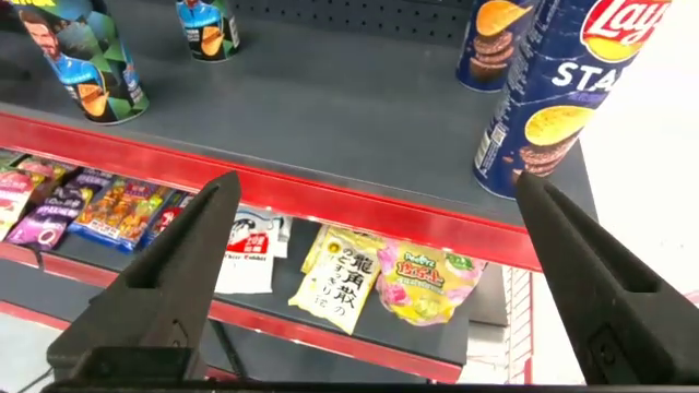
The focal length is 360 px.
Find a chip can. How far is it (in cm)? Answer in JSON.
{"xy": [588, 34], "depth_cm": 20.4}
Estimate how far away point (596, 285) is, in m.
0.082
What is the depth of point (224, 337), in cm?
101.6
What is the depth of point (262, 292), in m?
0.696
